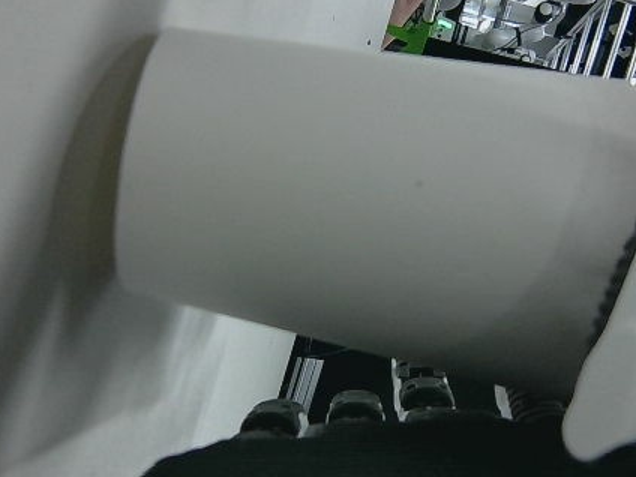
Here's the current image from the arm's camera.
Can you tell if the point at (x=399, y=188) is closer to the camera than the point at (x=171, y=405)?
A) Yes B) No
A
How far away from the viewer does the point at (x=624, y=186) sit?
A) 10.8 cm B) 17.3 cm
A
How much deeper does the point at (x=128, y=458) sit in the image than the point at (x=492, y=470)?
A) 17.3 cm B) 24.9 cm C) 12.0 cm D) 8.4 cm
C
